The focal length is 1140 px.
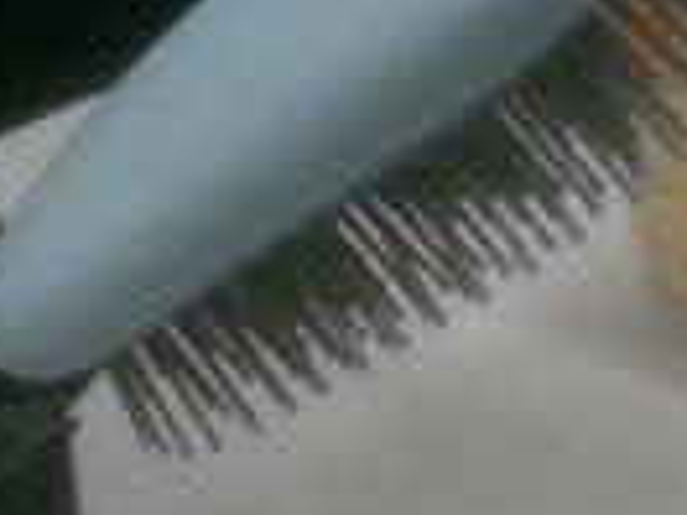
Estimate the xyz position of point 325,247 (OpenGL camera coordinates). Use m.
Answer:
(-0.002, 0.001, -0.149)

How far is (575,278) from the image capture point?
320mm

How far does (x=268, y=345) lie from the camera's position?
0.156m

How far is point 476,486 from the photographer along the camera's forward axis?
0.254m

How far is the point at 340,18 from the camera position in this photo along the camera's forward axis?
132 mm

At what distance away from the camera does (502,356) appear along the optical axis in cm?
29.5

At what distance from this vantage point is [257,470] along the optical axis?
277 millimetres

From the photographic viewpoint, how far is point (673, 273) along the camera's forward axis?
28.5 cm

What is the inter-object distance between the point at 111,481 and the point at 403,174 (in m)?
0.168

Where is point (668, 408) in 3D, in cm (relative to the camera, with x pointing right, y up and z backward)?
(7.8, -3.6, -26.1)

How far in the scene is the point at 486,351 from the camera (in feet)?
0.980

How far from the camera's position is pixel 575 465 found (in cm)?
25.2

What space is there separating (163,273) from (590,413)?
0.154 meters

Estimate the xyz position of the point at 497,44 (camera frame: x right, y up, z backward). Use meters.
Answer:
(0.017, 0.023, -0.127)
